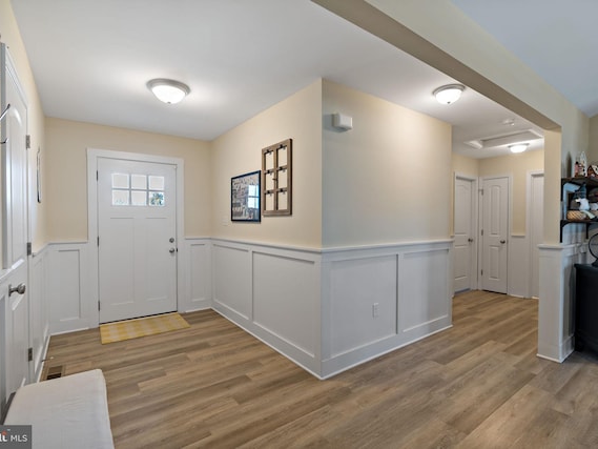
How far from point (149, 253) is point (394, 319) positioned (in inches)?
124

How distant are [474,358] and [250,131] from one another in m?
3.20

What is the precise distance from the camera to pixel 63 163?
3.53 meters

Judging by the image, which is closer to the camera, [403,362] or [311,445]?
[311,445]

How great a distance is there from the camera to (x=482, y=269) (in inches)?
223

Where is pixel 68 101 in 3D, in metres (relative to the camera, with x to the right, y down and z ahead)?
(-2.25, -1.20, 3.00)

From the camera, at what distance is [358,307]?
2792mm

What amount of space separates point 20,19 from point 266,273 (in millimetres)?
2548

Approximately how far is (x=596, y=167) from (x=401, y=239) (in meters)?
2.04

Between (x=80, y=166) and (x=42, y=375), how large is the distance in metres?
2.27

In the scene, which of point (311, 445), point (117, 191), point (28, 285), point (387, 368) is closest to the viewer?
point (311, 445)

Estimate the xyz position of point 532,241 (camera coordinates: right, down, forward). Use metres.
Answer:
(3.79, 0.27, 5.09)

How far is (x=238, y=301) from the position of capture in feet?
12.4

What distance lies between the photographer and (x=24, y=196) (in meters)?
2.06

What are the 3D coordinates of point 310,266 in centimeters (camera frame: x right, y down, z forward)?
(10, 35, 261)

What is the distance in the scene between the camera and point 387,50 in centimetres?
212

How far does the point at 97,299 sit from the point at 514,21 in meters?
4.69

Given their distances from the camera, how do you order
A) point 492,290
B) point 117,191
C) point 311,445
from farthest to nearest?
point 492,290
point 117,191
point 311,445

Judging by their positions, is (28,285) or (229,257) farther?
(229,257)

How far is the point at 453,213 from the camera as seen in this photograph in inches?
206

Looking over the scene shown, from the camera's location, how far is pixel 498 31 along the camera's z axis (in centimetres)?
194

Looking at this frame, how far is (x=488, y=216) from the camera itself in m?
5.57

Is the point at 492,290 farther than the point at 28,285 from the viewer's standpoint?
Yes
